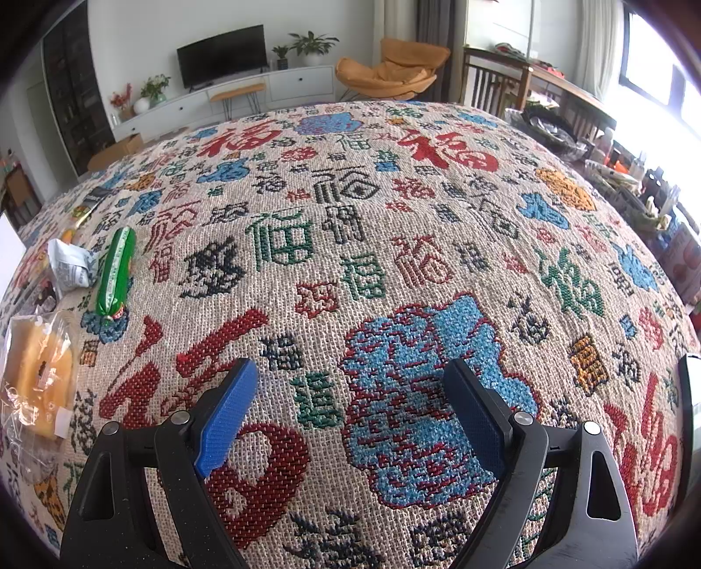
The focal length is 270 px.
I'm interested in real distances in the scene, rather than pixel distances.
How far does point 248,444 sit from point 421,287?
117 millimetres

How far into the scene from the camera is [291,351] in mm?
124

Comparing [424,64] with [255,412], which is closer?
[255,412]

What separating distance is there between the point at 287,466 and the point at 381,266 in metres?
0.12

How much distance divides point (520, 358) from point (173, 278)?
0.699 ft

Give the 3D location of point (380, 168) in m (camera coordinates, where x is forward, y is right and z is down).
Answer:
(0.229, 0.030, -0.111)

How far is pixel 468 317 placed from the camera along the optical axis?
132 mm

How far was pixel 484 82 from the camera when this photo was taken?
1.33 meters

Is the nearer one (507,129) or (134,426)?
(134,426)

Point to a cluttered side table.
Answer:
(614,153)

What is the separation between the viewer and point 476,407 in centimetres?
7.7

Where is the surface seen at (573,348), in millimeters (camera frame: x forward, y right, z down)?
(115, 133, 34)

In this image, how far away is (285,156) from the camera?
0.25m

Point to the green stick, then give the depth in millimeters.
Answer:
[115,272], 135 millimeters

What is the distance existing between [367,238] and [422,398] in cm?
10.2

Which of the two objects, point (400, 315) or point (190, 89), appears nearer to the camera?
point (400, 315)

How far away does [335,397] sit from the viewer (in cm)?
11.0

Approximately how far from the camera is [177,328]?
0.428 ft

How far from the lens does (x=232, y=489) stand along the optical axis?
0.08 meters
